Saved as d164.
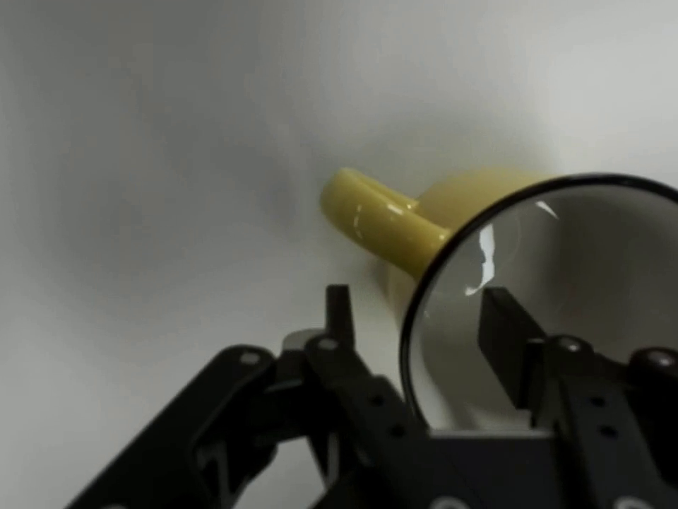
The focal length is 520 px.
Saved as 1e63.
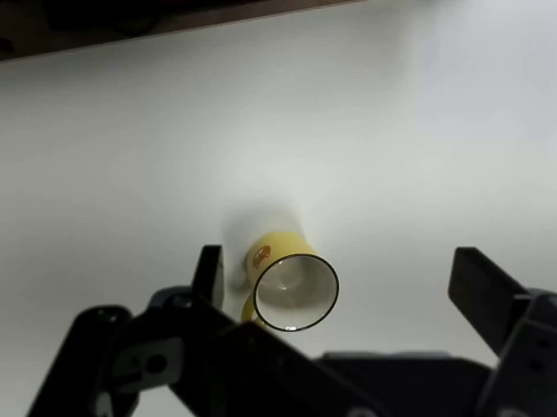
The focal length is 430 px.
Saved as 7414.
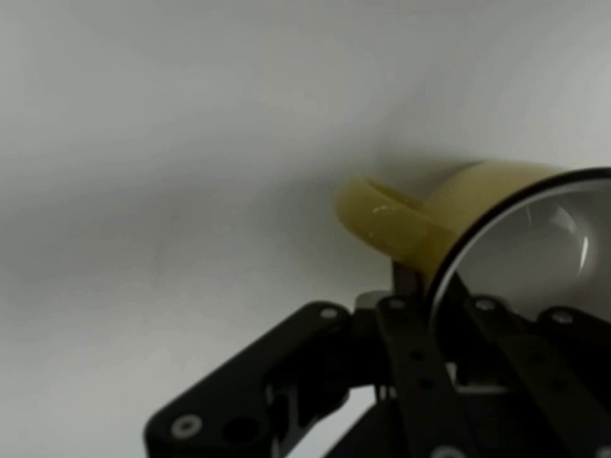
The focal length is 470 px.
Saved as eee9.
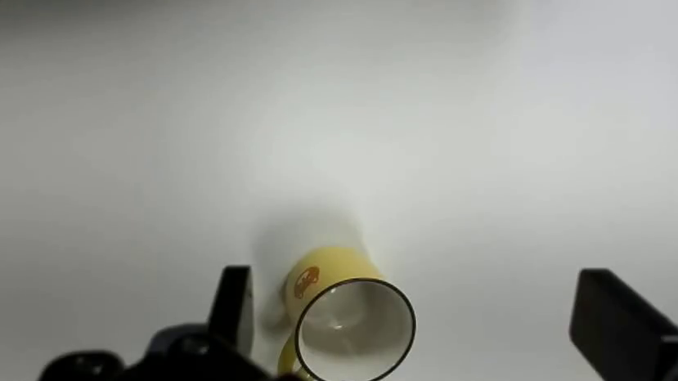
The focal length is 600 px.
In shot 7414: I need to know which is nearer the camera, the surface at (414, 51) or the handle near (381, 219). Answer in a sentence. Depth-wise, of the surface at (414, 51) and the handle near (381, 219), the nearer is the handle near (381, 219).
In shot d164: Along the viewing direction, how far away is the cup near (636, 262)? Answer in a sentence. The distance from the camera to the cup near (636, 262) is 18.0 centimeters.
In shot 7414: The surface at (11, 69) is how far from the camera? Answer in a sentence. The estimated depth of the surface at (11, 69) from the camera is 21.0 centimeters.
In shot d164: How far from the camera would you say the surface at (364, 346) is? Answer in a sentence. The surface at (364, 346) has a depth from the camera of 23.5 centimeters.
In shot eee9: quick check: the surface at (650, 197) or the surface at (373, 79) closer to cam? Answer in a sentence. From the camera's viewpoint, the closer of the surface at (650, 197) and the surface at (373, 79) is the surface at (373, 79).
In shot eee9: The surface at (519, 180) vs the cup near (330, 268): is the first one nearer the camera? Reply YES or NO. NO.
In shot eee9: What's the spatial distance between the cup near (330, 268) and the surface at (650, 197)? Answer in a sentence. distance from the cup near (330, 268) to the surface at (650, 197) is roughly 33.4 centimeters
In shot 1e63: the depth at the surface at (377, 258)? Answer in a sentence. From the lens, the surface at (377, 258) is about 57.8 centimeters away.
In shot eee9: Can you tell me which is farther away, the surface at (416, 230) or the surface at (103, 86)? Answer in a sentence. From the camera's viewpoint, the farther of the surface at (416, 230) and the surface at (103, 86) is the surface at (416, 230).
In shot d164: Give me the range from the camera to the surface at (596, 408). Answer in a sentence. Along the camera's viewing axis, the surface at (596, 408) is 9.6 centimeters out.
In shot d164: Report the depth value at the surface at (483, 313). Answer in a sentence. The surface at (483, 313) appears at a camera distance of 17.1 centimeters.
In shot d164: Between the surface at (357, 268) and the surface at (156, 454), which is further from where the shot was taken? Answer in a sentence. As for the surface at (156, 454) and the surface at (357, 268), the farther away is the surface at (357, 268).
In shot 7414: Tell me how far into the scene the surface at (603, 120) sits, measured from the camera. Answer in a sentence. The depth of the surface at (603, 120) is 18.9 centimeters.
